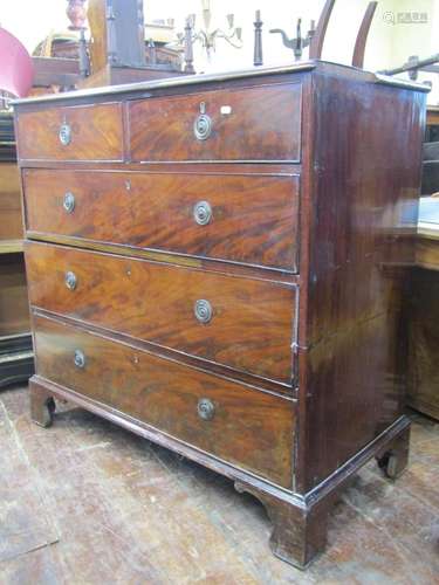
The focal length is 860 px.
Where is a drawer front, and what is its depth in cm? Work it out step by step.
Position in the image: (171, 212)
Edge pixels: (26, 198), (295, 224)
Apparent size = √((295 − 26)² + (224 − 198)²) = 270 px
Real size ≈ 83.2 cm
Depth = focal length × real size / apparent size = 860 × 83.2 / 270 = 265.0 cm
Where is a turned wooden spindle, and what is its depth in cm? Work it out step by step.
Position in the image: (258, 40)
Edge pixels: (258, 11), (258, 66)
Apparent size = 66 − 11 = 55 px
Real size ≈ 17.6 cm
Depth = focal length × real size / apparent size = 860 × 17.6 / 55 = 275.2 cm
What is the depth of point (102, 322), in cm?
302.6
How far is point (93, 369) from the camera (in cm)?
312.7
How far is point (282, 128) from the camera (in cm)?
233.1
